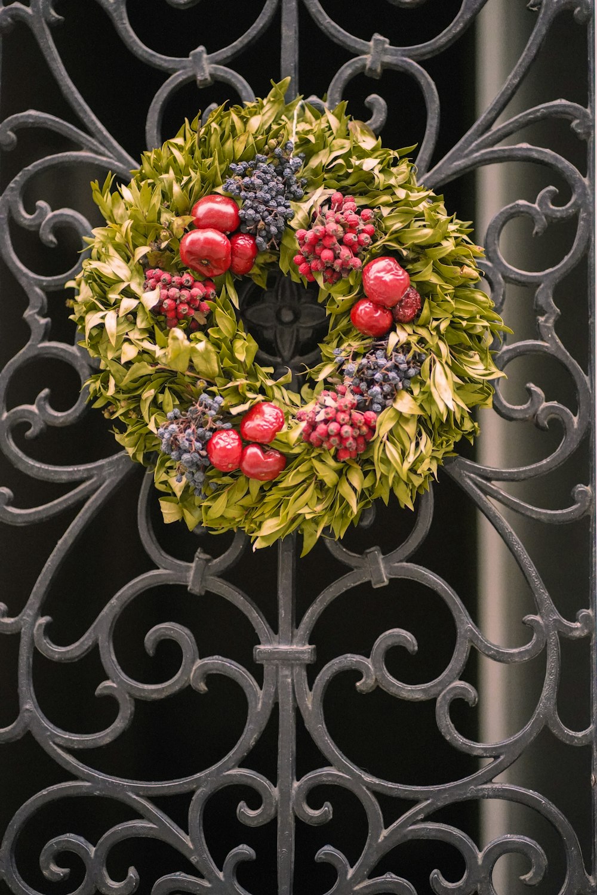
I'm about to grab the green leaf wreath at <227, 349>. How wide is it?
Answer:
13.7 in
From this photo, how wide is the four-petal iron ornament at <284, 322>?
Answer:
3.4 in
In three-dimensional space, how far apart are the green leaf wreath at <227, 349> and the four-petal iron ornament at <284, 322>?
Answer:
3.9 in
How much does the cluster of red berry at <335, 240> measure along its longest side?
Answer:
2.8 in
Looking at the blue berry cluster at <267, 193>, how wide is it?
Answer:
2.5 in
